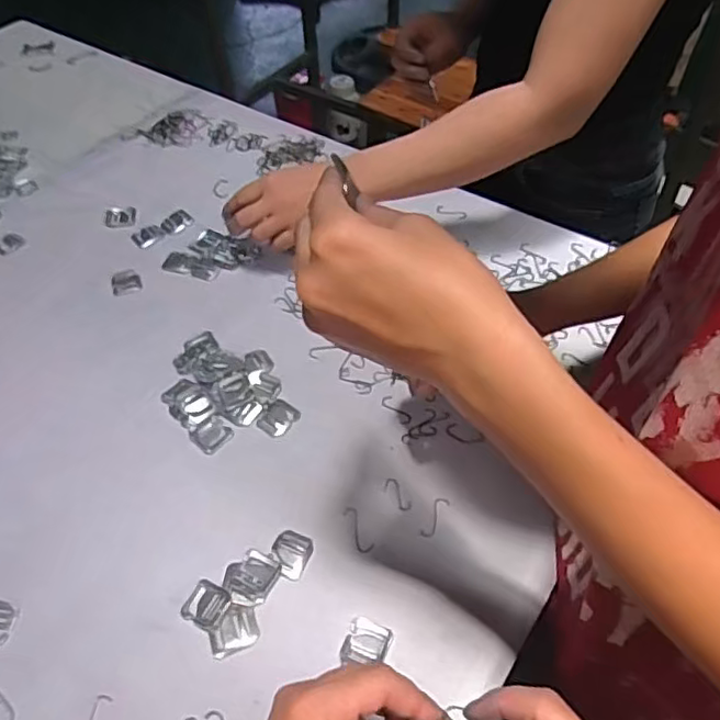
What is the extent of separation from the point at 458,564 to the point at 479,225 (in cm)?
41.0

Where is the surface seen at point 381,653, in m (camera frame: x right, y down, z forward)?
(0.015, 0.207, 0.462)

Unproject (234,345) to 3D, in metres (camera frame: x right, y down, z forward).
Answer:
(-0.125, -0.015, 0.652)

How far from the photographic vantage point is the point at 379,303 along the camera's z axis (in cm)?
26.2

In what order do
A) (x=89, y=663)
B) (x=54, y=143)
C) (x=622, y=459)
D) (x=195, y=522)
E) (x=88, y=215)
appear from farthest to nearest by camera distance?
(x=54, y=143)
(x=88, y=215)
(x=195, y=522)
(x=89, y=663)
(x=622, y=459)

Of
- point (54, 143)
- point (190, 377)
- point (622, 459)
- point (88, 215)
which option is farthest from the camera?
point (54, 143)

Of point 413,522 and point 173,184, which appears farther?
point 173,184

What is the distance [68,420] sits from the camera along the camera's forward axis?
0.60 meters

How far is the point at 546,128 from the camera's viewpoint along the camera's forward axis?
592 mm

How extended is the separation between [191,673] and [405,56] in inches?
25.18

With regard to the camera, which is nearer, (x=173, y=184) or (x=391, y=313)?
(x=391, y=313)

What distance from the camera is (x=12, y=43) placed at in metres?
1.10

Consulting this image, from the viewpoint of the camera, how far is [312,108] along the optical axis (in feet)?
7.28

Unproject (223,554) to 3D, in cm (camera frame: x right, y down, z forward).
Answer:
(-10.7, 15.2, 51.3)

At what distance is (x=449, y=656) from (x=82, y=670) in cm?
26.1

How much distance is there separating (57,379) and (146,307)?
117mm

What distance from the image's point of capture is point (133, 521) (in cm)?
53.7

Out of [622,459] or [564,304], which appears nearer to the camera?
[622,459]

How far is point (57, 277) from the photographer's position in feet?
2.38

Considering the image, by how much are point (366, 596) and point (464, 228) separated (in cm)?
43.8

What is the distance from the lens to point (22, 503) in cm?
54.9

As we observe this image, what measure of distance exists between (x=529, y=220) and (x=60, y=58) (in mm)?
810

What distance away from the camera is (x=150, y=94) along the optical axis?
96.3cm
